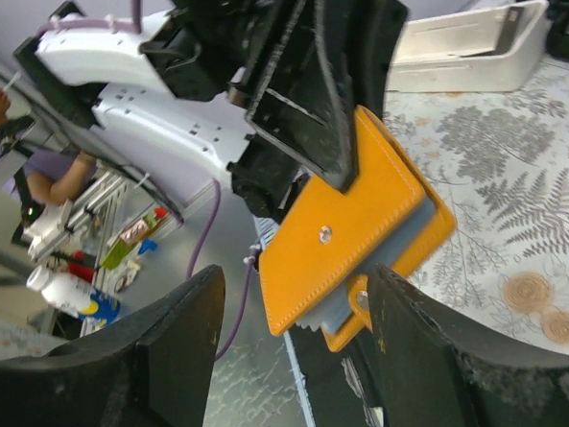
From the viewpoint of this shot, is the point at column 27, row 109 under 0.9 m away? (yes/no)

yes

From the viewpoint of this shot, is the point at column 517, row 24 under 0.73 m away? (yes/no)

yes

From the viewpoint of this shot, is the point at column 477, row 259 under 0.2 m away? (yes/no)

no

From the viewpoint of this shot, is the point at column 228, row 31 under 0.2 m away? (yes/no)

no

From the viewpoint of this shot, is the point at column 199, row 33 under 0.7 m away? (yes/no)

yes

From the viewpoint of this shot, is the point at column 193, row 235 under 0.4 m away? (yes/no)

no

